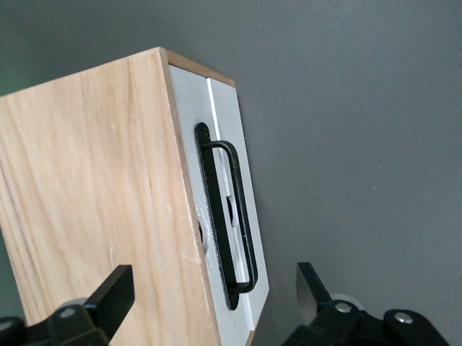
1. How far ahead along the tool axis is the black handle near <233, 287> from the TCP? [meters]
0.135 m more.
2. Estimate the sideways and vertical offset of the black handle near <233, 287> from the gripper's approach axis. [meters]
Move the gripper 0.010 m right and 0.072 m down.
